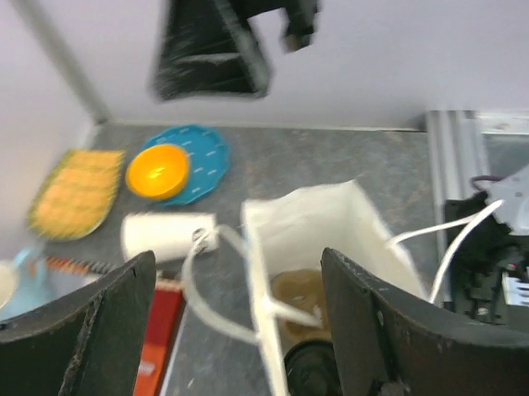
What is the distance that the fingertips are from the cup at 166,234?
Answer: 44.6 cm
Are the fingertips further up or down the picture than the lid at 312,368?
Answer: up
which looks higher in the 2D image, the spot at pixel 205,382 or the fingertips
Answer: the fingertips
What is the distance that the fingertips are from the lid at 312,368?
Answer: 28.4 cm
